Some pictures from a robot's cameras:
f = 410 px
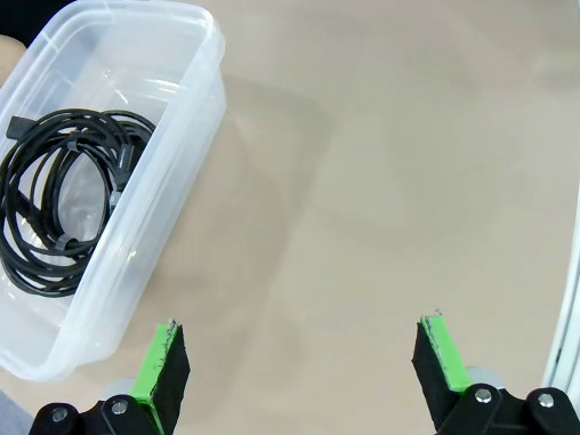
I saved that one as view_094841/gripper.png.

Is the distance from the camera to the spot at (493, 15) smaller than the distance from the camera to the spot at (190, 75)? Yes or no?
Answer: No
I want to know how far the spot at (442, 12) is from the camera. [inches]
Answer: 16.9 inches
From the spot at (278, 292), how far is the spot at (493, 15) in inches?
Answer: 16.2 inches
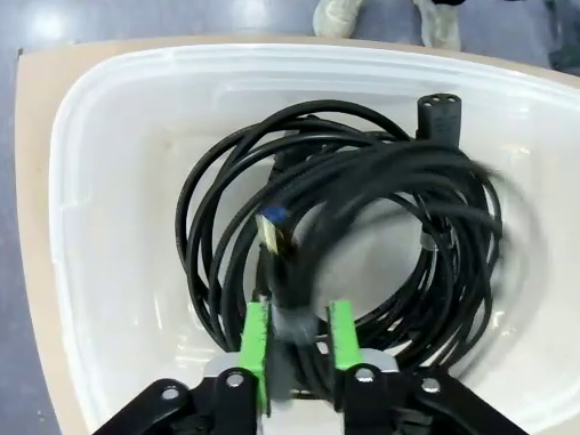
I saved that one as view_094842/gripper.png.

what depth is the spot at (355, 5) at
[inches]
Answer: 39.4 inches
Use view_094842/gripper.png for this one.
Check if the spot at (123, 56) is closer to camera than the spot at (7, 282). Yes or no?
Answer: Yes
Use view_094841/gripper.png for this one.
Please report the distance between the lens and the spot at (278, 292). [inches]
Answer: 14.0 inches
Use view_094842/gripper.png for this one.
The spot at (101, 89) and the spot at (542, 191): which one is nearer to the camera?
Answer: The spot at (101, 89)
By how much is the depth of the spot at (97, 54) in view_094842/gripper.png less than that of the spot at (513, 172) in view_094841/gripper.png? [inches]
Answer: 4.2 inches
